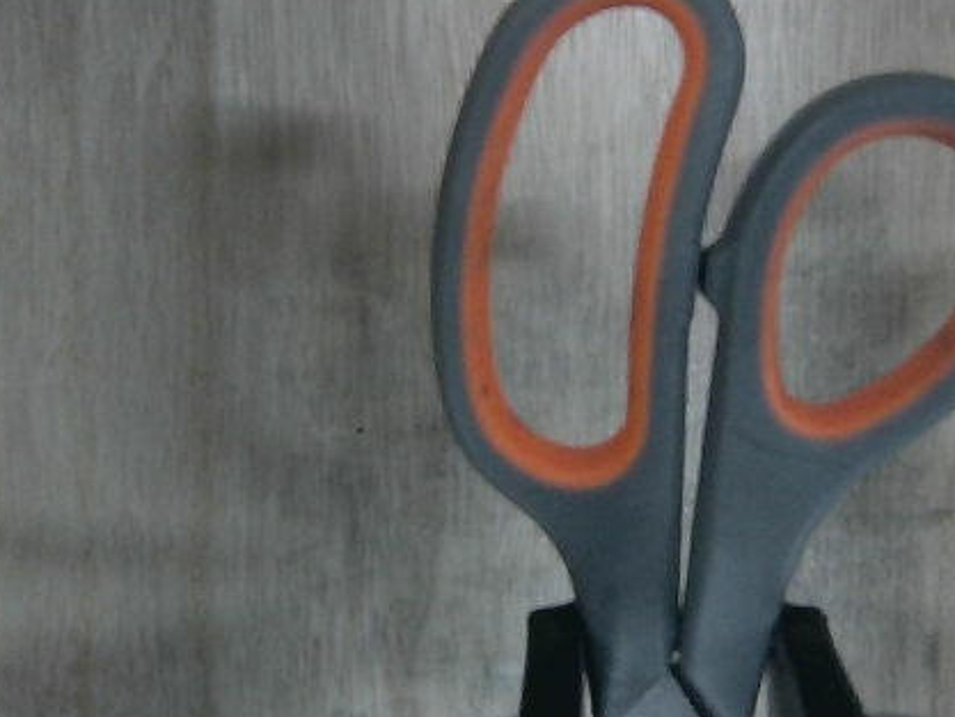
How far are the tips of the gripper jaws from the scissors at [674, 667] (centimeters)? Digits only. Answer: 1.2
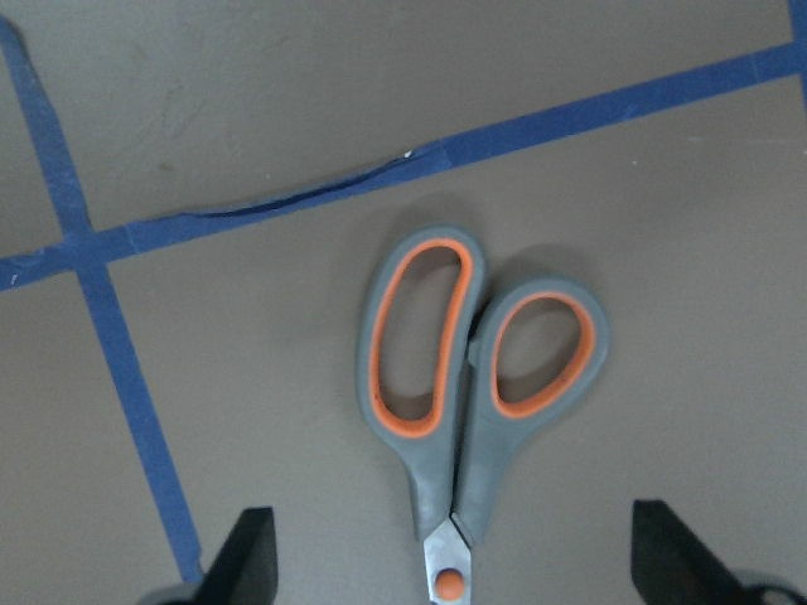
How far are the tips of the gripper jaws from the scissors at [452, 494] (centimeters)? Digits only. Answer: 3.4
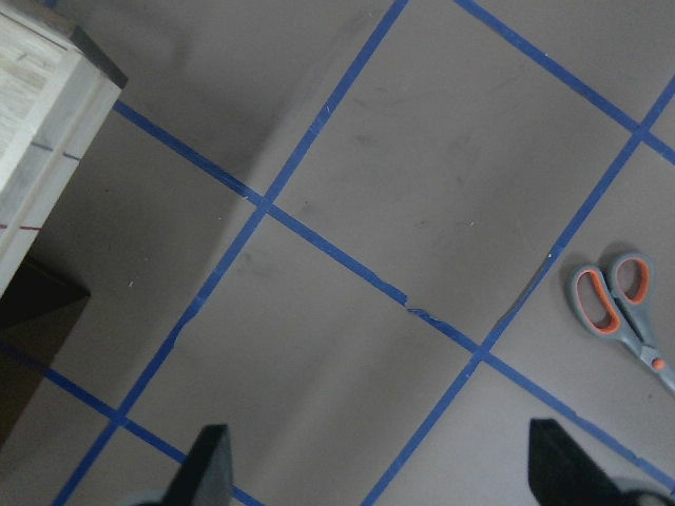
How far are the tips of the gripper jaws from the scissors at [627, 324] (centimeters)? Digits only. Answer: 37.1
